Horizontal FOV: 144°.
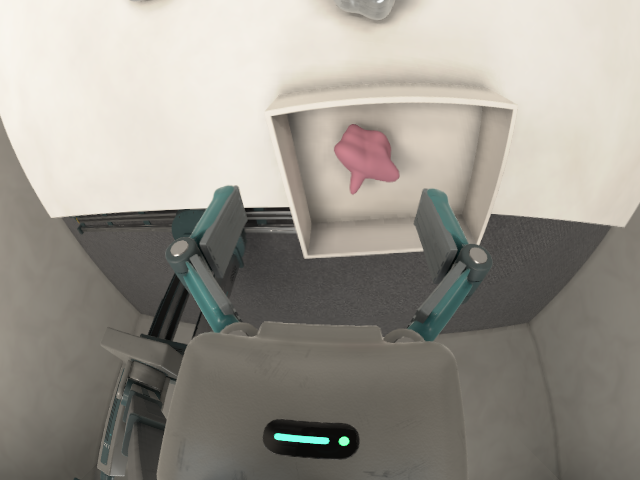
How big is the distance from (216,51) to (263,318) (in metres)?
2.397

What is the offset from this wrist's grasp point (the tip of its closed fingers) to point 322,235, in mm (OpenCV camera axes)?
(-1, 12, 335)

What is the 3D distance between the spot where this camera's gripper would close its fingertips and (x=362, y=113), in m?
0.268

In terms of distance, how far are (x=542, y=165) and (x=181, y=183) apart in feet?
2.375

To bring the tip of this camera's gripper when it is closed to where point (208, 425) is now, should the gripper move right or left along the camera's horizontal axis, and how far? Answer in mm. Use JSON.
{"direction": "left", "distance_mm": 29}

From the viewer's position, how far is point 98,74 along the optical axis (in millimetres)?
266

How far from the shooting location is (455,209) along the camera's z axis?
44.9 cm

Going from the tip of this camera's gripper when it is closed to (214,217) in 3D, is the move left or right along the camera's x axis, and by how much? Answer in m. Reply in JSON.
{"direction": "left", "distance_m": 0.054}

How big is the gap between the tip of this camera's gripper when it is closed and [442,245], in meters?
0.063

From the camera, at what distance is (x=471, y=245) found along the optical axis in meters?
0.092

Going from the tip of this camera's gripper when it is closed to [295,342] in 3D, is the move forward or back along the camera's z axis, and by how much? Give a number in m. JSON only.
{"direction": "back", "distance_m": 0.077}

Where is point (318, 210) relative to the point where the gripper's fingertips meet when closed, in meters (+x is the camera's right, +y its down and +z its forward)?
(-0.008, -0.035, 0.340)

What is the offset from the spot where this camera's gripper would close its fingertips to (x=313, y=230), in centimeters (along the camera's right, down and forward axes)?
(-1.8, 0.2, 34.9)

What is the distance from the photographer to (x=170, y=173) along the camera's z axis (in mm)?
430

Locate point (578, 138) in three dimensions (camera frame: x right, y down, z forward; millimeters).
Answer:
(520, -204, 291)

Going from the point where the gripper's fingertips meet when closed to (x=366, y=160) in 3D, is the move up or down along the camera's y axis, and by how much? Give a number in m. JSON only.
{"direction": "up", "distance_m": 0.087}

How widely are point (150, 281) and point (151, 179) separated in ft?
7.219

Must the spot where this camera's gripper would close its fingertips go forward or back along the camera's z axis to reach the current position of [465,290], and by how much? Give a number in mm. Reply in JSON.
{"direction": "back", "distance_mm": 49}

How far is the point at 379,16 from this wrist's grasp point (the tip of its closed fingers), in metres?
0.272

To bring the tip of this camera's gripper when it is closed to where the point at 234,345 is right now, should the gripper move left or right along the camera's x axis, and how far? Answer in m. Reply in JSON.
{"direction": "left", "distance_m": 0.026}
